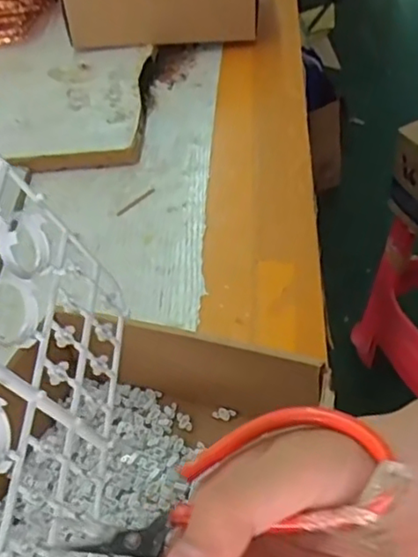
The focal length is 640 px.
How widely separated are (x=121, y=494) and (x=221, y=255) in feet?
0.686

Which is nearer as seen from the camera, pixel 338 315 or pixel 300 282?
pixel 300 282

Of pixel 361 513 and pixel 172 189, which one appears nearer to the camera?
pixel 361 513

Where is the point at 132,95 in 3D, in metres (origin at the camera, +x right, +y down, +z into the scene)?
(-0.077, -0.185, 0.658)

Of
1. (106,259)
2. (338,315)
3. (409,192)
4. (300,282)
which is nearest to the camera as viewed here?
(300,282)

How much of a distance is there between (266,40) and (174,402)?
49.5cm

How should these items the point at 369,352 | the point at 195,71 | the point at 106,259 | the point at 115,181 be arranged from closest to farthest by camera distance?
the point at 106,259 < the point at 115,181 < the point at 195,71 < the point at 369,352

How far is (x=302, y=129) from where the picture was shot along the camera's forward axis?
2.000ft

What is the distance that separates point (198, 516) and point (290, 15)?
758 mm

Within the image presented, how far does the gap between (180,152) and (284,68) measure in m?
0.179

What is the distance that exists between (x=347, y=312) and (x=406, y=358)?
0.335m

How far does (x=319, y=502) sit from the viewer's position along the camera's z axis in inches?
7.38

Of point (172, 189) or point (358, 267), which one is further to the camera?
point (358, 267)

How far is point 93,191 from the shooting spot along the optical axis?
0.579 metres

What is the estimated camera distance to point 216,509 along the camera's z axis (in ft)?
0.599

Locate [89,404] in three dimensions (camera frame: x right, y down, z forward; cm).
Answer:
(-5.2, 5.5, 27.6)

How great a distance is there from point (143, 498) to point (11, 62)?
1.853ft

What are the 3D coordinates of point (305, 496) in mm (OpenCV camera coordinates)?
(29, 65, 187)

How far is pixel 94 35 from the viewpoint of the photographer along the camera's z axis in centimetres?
74.0

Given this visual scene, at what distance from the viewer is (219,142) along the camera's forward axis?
0.609 m

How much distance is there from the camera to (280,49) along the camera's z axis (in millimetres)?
732

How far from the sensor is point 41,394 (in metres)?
0.241

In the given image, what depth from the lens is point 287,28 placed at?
774 mm
